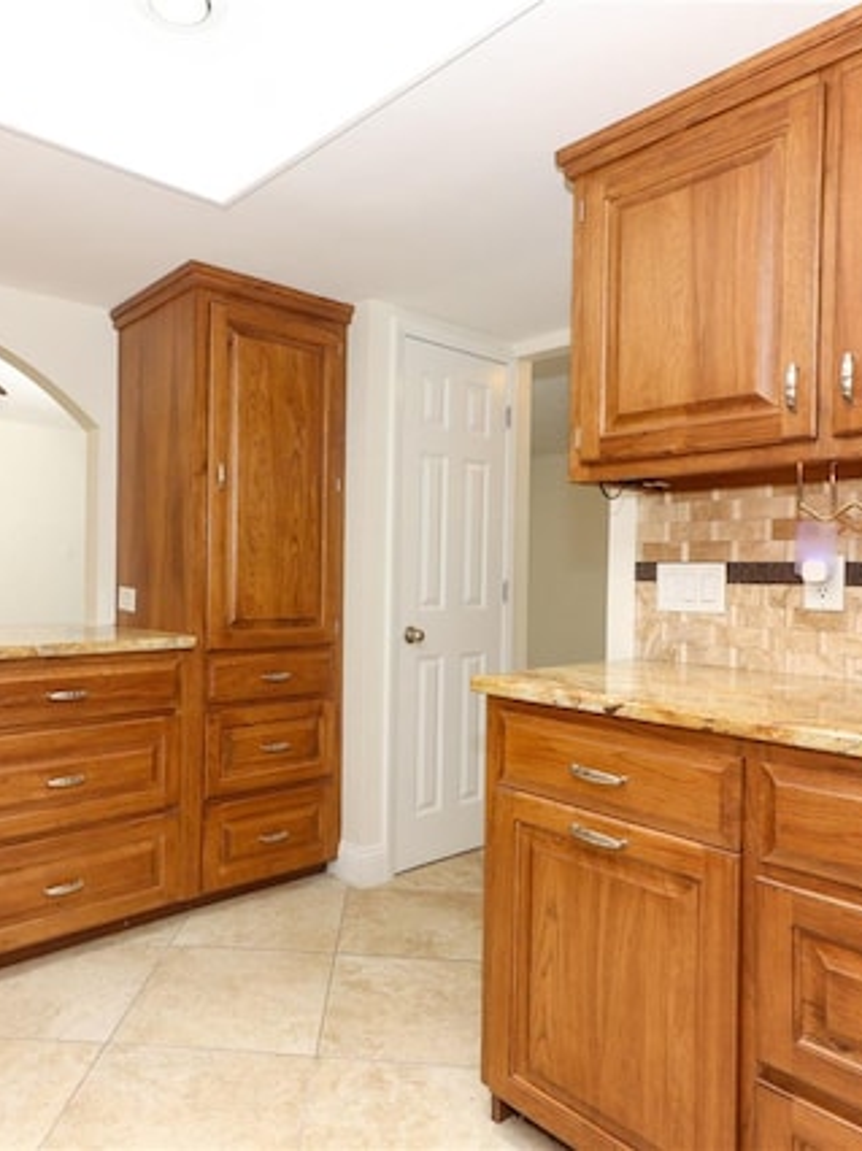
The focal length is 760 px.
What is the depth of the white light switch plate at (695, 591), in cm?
190.3
